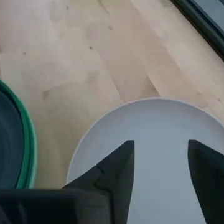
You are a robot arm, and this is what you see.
The forward offset of the white plate at (158, 137) from the gripper's fingertips along the approach axis is 0.12 m.
